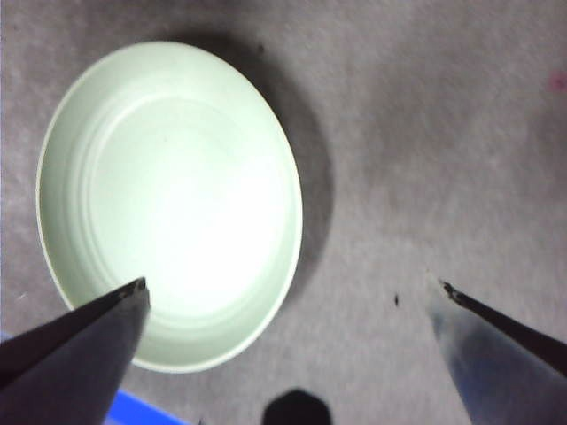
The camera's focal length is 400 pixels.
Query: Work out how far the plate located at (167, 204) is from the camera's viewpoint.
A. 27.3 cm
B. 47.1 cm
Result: A.
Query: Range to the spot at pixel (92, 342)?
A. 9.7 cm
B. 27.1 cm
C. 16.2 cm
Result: A.
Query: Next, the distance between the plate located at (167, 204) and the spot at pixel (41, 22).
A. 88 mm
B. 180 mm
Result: B.
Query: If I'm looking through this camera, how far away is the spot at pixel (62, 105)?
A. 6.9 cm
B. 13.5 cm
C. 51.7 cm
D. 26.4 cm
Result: D.
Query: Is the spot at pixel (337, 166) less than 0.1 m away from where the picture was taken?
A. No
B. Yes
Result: A.
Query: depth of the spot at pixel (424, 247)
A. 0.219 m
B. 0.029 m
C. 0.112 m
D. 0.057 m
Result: A.
